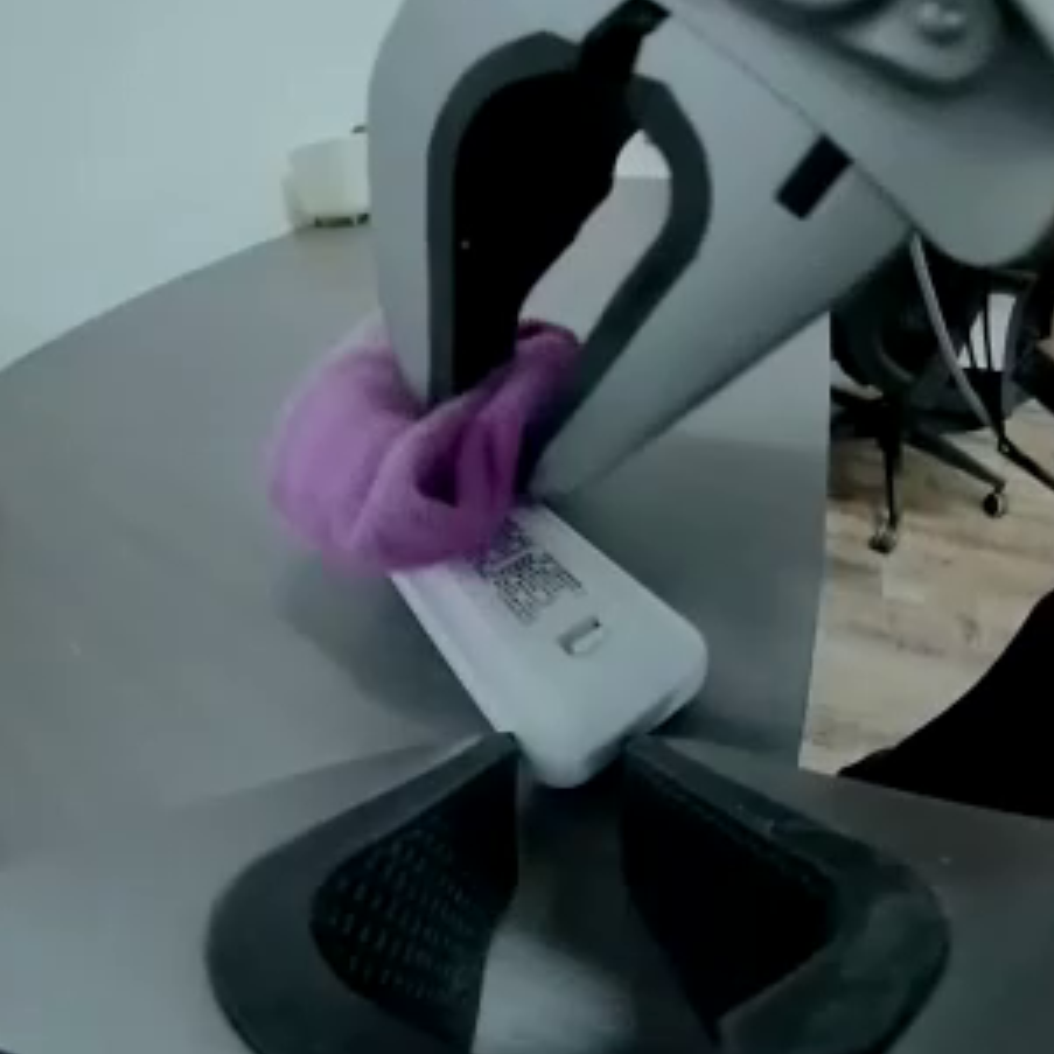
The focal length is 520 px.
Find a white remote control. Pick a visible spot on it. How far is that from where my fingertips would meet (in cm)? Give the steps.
Where the fingertips would meet: pixel (591, 724), depth ≈ 11.0 cm
White remote control: pixel (555, 625), depth ≈ 10.3 cm
Ahead = object depth - fingertip depth = 10.3 - 11.0 = -0.7 cm
Right of the fingertips ≈ -0.8 cm
Down from the fingertips ≈ -2.5 cm
Distance = √(ahead² + right² + down²) = √((-0.7)² + (-0.8)² + (-2.5)²) = 2.7 cm
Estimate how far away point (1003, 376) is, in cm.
84.5
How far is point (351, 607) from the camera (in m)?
0.15
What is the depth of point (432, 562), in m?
0.11
